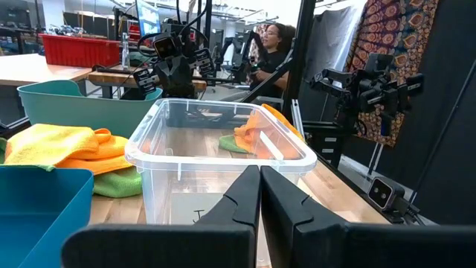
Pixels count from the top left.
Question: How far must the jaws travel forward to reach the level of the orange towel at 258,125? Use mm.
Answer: Ignoring sideways offset, the orange towel at 258,125 is ahead of the fingertips along the approach axis by 314 millimeters.

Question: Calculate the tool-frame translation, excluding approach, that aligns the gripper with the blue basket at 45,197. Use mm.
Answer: To center the blue basket at 45,197 on the tool axis, the gripper moves 280 millimeters to the left and 138 millimeters down.

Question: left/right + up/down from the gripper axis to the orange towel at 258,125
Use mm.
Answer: Aligning the claw with the orange towel at 258,125 in the gripper's frame takes 22 millimeters to the right and 74 millimeters down.

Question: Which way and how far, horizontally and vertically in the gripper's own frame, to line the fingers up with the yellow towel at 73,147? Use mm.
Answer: The alignment correction needed for the yellow towel at 73,147 in the tool frame is 275 millimeters to the left and 91 millimeters down.

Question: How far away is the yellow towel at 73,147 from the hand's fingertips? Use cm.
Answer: Measured from the fingertips, the yellow towel at 73,147 is 38.4 centimeters away.

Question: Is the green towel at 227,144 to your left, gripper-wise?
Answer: Yes.

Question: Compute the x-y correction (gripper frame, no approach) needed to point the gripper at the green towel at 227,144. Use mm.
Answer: The in-plane displacement from the gripper axis to the green towel at 227,144 amounts to 36 millimeters to the left and 122 millimeters down.

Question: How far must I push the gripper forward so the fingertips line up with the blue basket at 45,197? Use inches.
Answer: The along-axis distance from the fingertips to the blue basket at 45,197 works out to 7.3 inches.

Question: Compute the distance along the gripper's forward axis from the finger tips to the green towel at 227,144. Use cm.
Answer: The axial distance from the jaws to the green towel at 227,144 is 34.7 centimeters.

